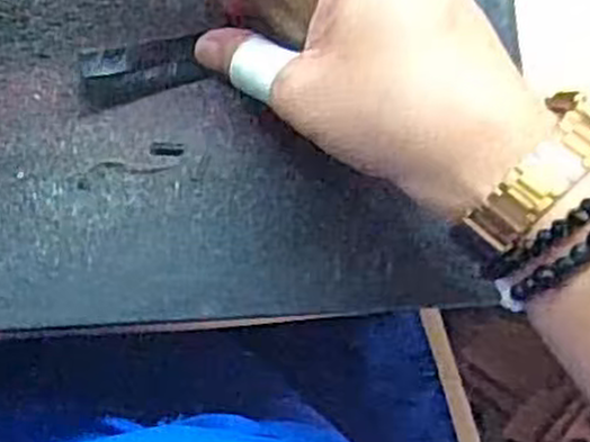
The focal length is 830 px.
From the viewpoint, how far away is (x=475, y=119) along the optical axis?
11.43 inches

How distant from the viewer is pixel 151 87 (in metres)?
0.342

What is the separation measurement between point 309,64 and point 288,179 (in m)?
0.064

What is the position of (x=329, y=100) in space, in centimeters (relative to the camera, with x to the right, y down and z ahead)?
(0.9, -4.1, 29.9)

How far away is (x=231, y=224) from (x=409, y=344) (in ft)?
0.731

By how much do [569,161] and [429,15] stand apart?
0.207ft

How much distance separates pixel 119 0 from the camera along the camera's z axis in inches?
13.70

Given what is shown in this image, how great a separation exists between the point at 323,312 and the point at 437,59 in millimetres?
111

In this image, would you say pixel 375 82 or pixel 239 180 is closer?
pixel 375 82

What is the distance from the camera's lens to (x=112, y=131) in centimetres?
33.7

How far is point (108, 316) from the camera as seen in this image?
32.8 centimetres

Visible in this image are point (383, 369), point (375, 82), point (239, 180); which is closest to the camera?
point (375, 82)

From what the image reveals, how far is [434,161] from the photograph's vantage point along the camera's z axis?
29.3 cm

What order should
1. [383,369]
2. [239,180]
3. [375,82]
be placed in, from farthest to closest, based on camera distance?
[383,369] → [239,180] → [375,82]

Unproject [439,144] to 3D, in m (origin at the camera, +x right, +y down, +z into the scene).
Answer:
(0.042, -0.024, 0.292)

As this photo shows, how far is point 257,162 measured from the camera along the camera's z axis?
1.159ft

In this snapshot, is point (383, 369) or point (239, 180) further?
point (383, 369)

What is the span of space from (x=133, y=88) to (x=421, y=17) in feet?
0.366

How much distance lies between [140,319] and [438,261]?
121 mm

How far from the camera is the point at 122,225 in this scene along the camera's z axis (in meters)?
0.333

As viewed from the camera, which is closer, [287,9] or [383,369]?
[287,9]

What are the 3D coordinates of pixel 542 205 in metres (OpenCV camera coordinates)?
(0.070, -0.004, 0.286)

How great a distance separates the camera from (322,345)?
0.502 meters
